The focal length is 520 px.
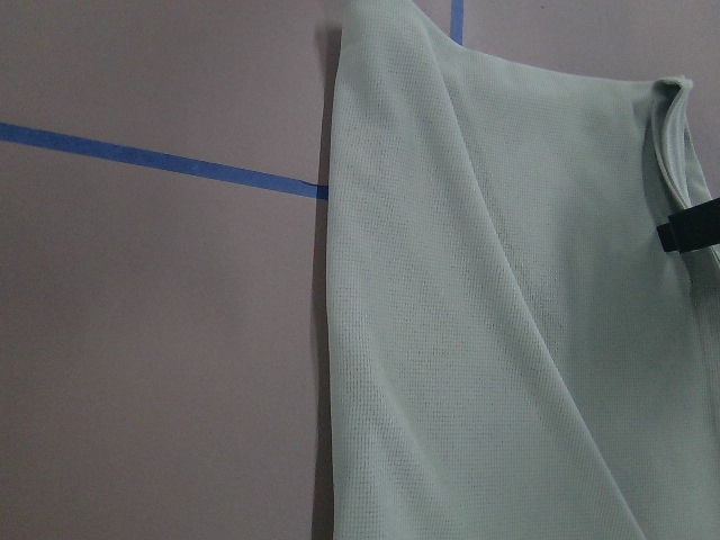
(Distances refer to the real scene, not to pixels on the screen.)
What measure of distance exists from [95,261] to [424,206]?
0.198 m

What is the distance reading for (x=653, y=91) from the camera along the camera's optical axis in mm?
425

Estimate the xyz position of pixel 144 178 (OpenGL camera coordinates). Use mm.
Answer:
(-123, 54, -298)

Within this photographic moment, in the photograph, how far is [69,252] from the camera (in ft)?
0.918

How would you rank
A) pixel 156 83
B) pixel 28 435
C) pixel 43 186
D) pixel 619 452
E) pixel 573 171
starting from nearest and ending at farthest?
1. pixel 28 435
2. pixel 43 186
3. pixel 156 83
4. pixel 619 452
5. pixel 573 171

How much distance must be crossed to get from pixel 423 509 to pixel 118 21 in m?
0.338

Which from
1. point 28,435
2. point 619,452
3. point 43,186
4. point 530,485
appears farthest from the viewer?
point 619,452

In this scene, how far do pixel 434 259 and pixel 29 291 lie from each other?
230 millimetres

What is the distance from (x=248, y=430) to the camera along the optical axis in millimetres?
289

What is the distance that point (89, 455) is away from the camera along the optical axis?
0.872 feet

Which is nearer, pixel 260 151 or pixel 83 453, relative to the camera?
pixel 83 453

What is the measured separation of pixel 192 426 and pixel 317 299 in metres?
0.098

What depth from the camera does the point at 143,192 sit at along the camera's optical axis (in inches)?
11.66

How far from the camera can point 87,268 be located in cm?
28.1

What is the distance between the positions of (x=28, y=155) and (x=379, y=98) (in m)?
0.210

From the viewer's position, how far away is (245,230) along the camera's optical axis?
30.9 centimetres

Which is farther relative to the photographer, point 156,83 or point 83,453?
point 156,83

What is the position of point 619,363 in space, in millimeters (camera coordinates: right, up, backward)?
(180, -63, -364)

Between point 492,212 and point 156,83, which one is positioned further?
point 492,212

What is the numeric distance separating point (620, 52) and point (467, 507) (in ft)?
1.215

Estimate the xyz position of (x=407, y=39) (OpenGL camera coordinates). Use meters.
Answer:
(0.033, 0.161, -0.362)

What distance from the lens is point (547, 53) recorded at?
1.319 ft

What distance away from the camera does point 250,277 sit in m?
0.305
